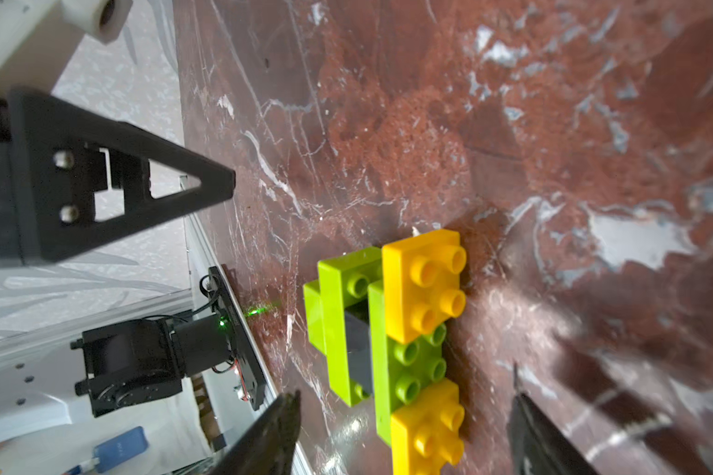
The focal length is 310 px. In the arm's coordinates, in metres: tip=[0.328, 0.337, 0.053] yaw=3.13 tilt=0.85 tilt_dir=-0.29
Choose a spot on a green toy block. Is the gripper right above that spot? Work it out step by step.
Green toy block: at (408, 366)
Spot straight below the gripper: (481, 347)
Offset right in the picture ~ -0.018 m
Offset up in the picture ~ -0.007 m
Picture right, in the arm's axes = (cos(yaw), sin(yaw)) = (cos(3.13), sin(3.13)) = (-1.000, 0.012)
Picture up, in the arm's axes = (-sin(yaw), cos(yaw)) = (-0.012, -1.000)
Move = offset right * picture right + offset up * picture up = -0.018 * (-1.000, 0.012) + (-0.007) * (-0.012, -1.000) = (0.018, 0.007) m
Target = tip + move = (0.328, 0.337) + (0.018, 0.007) = (0.346, 0.344) m
Distance to move = sqrt(0.018**2 + 0.007**2) = 0.019 m
Lined up (within 0.02 m)? 0.019 < 0.02, so yes
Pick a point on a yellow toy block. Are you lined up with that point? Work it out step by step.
Yellow toy block: at (426, 444)
Spot straight below the gripper: (481, 347)
Offset right in the picture ~ -0.005 m
Offset up in the picture ~ -0.029 m
Picture right, in the arm's axes = (cos(yaw), sin(yaw)) = (cos(3.13), sin(3.13)) = (-1.000, 0.012)
Picture up, in the arm's axes = (-sin(yaw), cos(yaw)) = (-0.012, -1.000)
Move = offset right * picture right + offset up * picture up = -0.005 * (-1.000, 0.012) + (-0.029) * (-0.012, -1.000) = (0.005, 0.029) m
Target = tip + move = (0.328, 0.337) + (0.005, 0.029) = (0.333, 0.366) m
Distance to move = sqrt(0.005**2 + 0.029**2) = 0.029 m
Lined up (within 0.02 m)? 0.029 >= 0.02, so no
